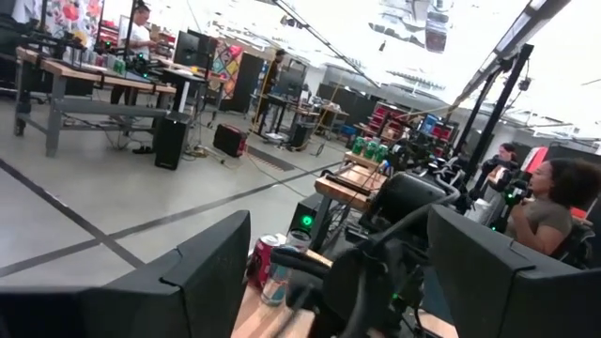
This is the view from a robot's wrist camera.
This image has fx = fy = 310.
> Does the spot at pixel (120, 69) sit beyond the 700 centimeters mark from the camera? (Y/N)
N.
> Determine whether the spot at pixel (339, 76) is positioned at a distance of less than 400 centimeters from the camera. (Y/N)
N.
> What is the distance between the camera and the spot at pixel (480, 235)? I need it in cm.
8.0 centimeters.
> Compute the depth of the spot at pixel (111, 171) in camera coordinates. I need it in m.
3.154 meters.
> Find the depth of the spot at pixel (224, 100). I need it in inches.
238.9 inches.
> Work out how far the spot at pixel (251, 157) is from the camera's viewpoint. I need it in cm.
534.0 centimeters.
